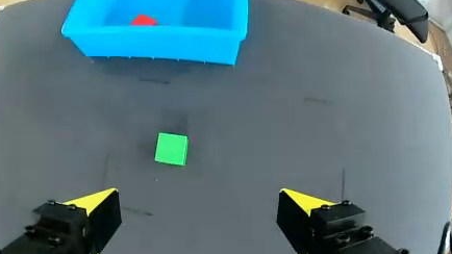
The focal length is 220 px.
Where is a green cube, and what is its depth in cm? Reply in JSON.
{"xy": [172, 149], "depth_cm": 21.7}
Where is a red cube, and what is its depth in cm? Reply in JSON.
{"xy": [144, 20], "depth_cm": 25.8}
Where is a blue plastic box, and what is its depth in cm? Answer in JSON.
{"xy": [159, 32], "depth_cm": 21.4}
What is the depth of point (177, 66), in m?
0.27
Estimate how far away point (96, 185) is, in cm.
23.2
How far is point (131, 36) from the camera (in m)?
0.23
